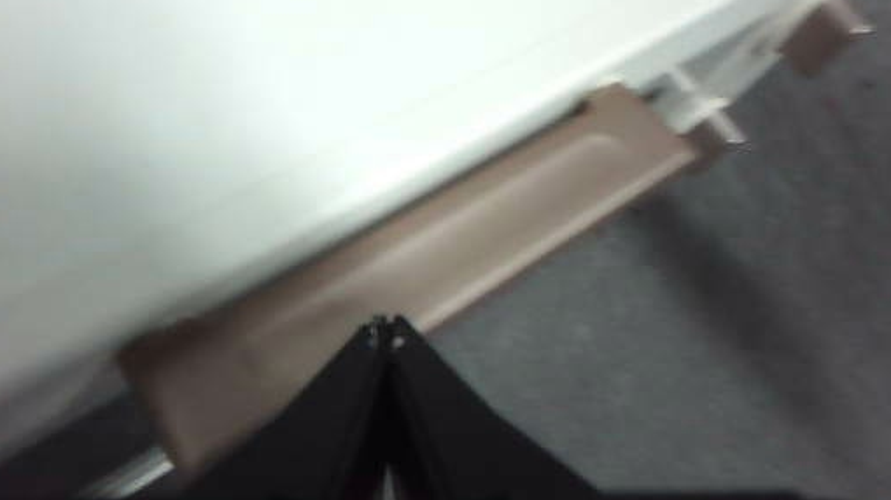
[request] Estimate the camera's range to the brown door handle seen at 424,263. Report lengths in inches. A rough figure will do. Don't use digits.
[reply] Six inches
